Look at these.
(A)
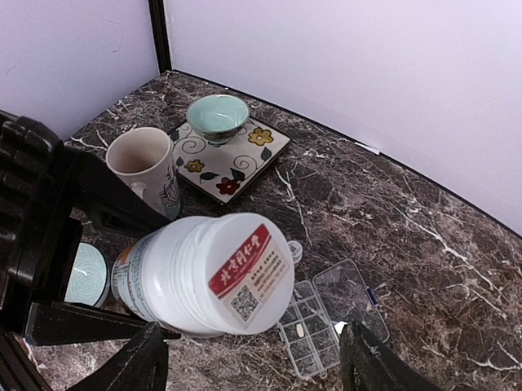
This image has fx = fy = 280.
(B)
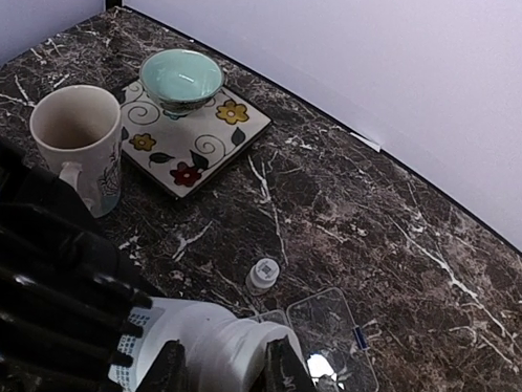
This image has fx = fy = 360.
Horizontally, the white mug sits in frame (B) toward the left.
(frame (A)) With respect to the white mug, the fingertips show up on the right side of the frame.
